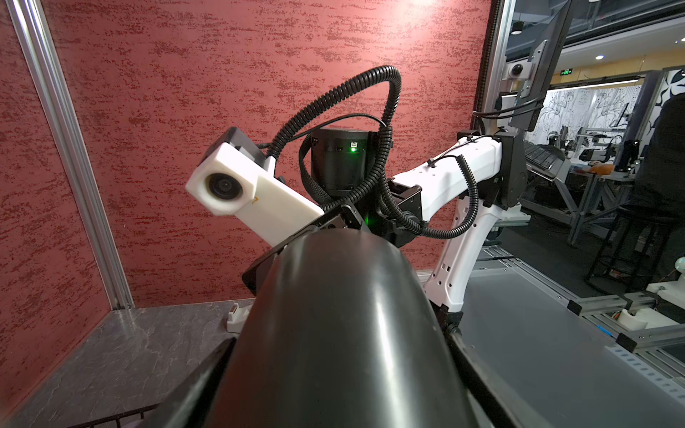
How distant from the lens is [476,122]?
67.7 cm

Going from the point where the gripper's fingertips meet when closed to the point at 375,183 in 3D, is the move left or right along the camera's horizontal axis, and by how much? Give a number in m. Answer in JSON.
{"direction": "right", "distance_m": 0.035}

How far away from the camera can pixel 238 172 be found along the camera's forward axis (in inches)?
5.63

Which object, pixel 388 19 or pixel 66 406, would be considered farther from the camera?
pixel 388 19

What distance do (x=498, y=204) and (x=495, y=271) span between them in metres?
0.552

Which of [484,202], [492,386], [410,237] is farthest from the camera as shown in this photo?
[484,202]

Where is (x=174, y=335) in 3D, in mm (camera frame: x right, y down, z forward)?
(-388, 271, 564)

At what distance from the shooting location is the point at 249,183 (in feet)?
0.480

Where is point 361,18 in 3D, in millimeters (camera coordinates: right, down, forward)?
(51, -429, 569)

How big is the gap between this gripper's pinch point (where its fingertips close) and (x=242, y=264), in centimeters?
69.5

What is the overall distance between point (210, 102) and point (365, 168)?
0.511m

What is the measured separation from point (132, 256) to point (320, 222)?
0.739 m

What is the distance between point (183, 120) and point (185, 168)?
11.0 cm

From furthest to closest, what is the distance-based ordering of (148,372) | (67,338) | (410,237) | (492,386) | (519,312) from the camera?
(519,312)
(67,338)
(148,372)
(410,237)
(492,386)

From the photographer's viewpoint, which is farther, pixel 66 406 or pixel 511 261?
pixel 511 261

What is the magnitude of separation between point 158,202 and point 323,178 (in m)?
0.603

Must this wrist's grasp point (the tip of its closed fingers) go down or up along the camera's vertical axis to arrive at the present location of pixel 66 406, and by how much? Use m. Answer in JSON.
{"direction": "down", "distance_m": 0.269}

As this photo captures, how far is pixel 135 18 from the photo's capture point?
0.503m

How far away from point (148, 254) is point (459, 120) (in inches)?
36.97

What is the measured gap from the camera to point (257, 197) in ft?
0.547

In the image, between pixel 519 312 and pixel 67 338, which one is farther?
pixel 519 312

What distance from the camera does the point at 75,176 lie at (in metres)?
0.552

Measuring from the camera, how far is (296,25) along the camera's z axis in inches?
21.75

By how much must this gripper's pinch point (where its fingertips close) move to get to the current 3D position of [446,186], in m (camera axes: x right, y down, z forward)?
(0.143, -0.083, 0.229)

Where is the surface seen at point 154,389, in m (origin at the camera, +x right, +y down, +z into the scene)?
(-0.349, 0.312, 0.451)

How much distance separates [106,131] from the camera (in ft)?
1.825

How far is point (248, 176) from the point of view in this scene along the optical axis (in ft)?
0.483
